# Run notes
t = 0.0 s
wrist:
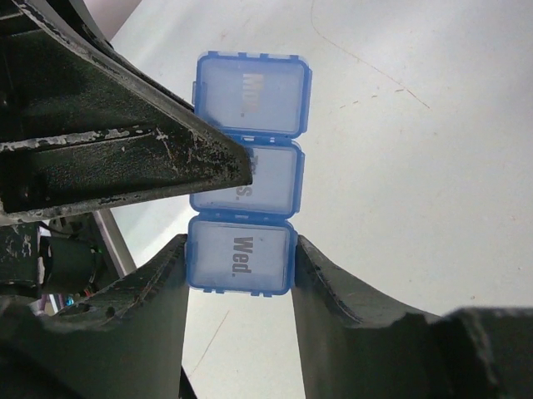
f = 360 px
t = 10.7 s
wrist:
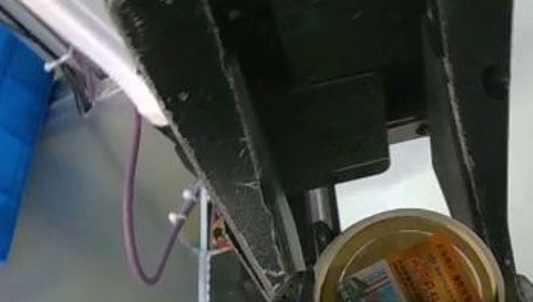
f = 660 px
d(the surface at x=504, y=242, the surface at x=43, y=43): 76.7 cm.
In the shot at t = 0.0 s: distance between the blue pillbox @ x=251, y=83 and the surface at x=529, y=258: 21.7 cm.
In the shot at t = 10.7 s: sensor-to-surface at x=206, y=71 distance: 16.5 cm.
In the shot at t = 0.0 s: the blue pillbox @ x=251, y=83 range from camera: 12.3 cm.
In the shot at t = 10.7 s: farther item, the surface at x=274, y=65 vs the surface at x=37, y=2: The surface at x=37, y=2.
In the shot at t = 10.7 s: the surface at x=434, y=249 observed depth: 13.1 cm.
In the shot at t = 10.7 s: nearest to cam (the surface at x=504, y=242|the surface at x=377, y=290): The surface at x=377, y=290.
